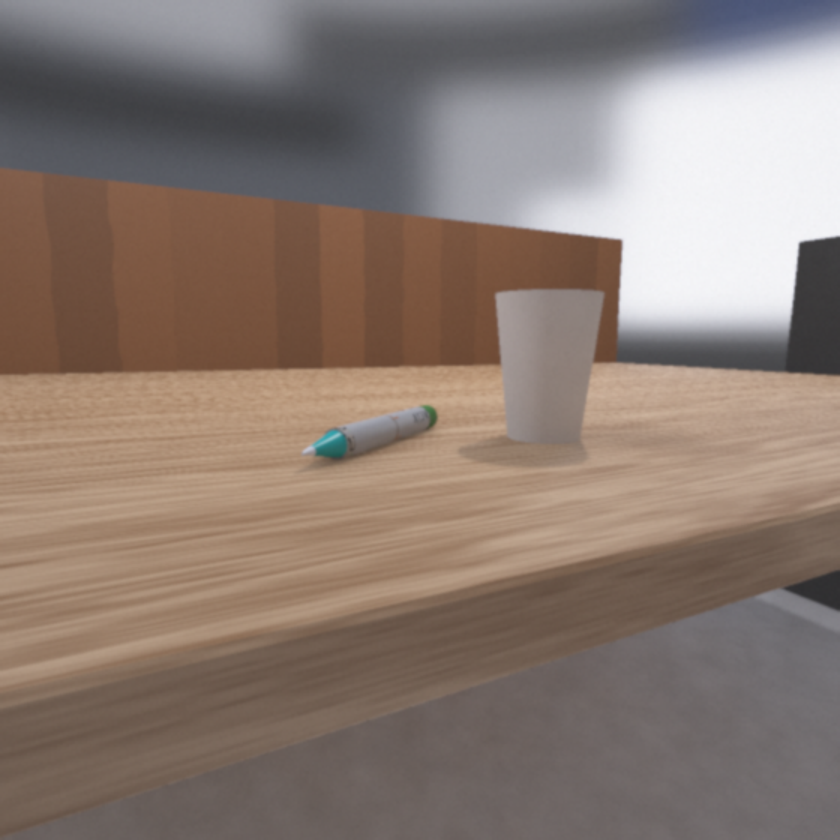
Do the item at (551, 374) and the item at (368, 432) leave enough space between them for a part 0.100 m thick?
No.
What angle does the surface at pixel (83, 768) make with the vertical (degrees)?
0
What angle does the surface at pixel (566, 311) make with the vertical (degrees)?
6
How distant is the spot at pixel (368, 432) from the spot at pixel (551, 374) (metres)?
0.118
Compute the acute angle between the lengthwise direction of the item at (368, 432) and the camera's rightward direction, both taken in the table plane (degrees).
65
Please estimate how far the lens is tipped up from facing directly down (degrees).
81
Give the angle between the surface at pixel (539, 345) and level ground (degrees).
84
